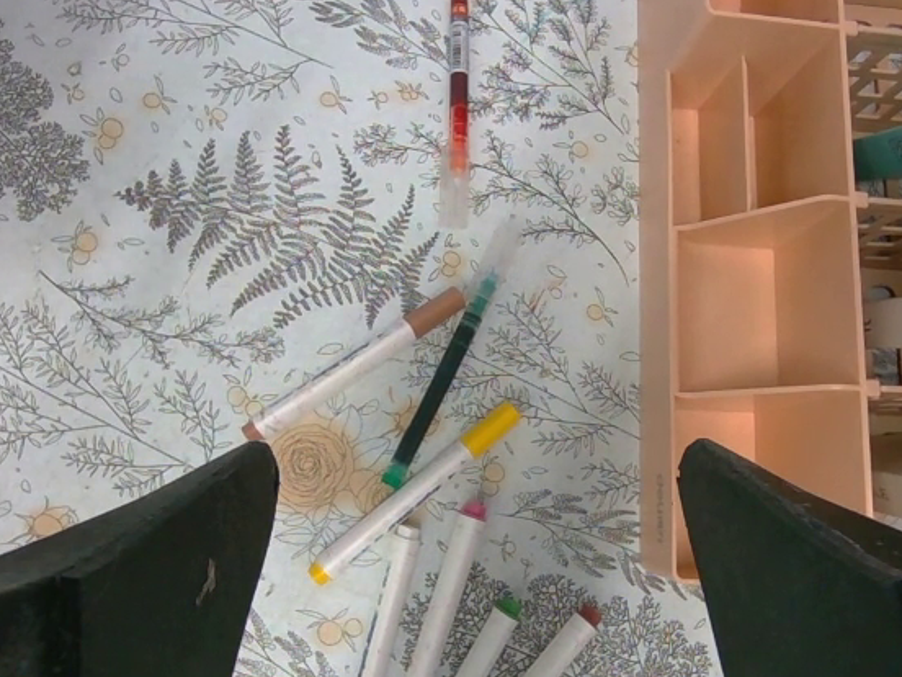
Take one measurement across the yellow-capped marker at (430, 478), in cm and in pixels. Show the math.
Real size ≈ 12.2 cm
Opposite edges: (312, 577), (514, 409)
Apparent size = √((514 - 312)² + (577 - 409)²) = 263 px
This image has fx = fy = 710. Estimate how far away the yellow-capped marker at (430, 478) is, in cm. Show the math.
Distance = focal length · real size / apparent size = 710 · 12.2 / 263 = 32.9 cm
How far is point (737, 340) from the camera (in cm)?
34.8
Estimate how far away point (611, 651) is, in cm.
34.1
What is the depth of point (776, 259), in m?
0.35
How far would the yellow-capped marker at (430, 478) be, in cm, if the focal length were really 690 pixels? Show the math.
Distance = focal length · real size / apparent size = 690 · 12.2 / 263 = 32.0 cm
